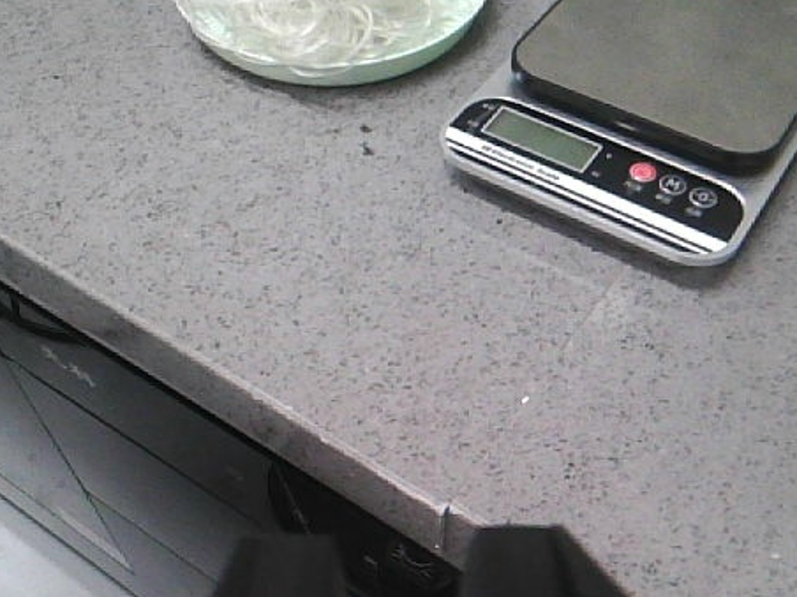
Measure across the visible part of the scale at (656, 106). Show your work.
True size ~ 14.2 cm
Opposite edges: (525, 33), (796, 153)
Size in pixels = sqrt((796 - 525)**2 + (153 - 33)**2) = 296 px
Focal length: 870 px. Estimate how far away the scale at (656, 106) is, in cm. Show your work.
Distance from the camera = focal length * true size / size in pixels = 870 * 14.2 / 296 = 41.7 cm
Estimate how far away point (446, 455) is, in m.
0.339
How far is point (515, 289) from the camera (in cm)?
38.9
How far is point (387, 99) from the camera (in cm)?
46.8
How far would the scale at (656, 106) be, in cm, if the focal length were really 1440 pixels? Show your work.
Distance from the camera = focal length * true size / size in pixels = 1440 * 14.2 / 296 = 69.1 cm
